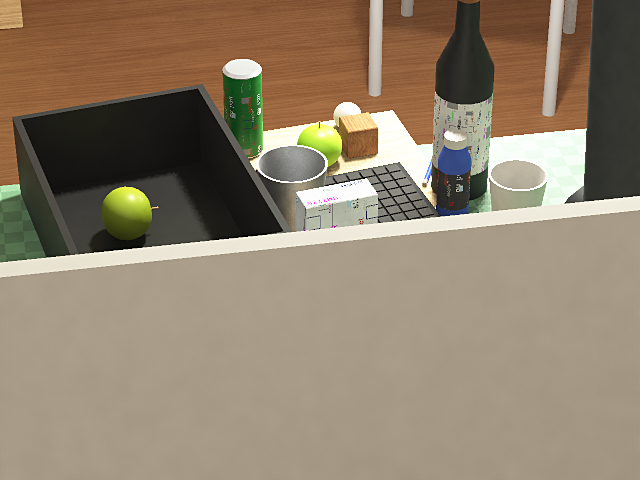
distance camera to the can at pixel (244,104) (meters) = 2.5
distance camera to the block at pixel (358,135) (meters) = 2.5
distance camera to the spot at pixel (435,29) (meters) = 4.2
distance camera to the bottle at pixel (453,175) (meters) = 2.4
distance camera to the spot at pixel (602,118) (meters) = 2.1
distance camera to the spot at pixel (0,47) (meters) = 4.2
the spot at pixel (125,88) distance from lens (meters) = 4.0
